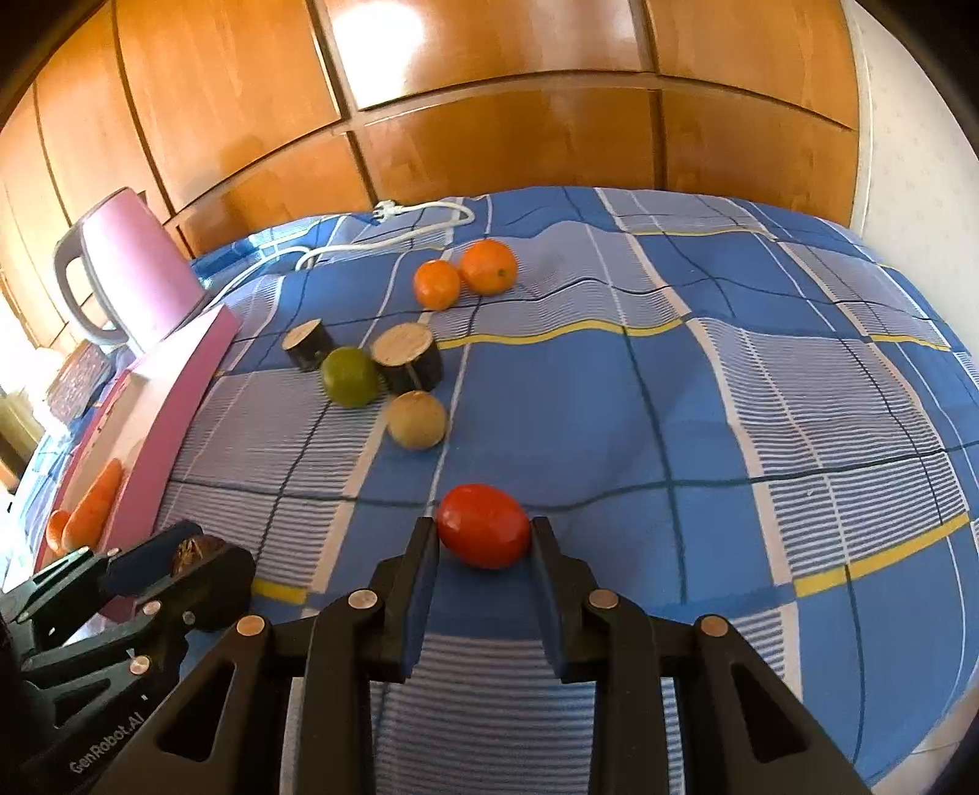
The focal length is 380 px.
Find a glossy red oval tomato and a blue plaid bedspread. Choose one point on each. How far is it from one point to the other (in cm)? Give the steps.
Glossy red oval tomato: pixel (484, 534), depth: about 10.9 cm
Blue plaid bedspread: pixel (704, 428), depth: about 14.1 cm
Offset in the image plane: about 10.0 cm
Depth offset = 14.1 - 10.9 = 3.2 cm
Distance = sqrt(offset in the image plane^2 + depth offset^2) = sqrt(10.0^2 + 3.2^2) = 10.5 cm
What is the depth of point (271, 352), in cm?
26.6
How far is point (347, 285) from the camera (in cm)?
30.3
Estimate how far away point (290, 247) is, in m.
0.450
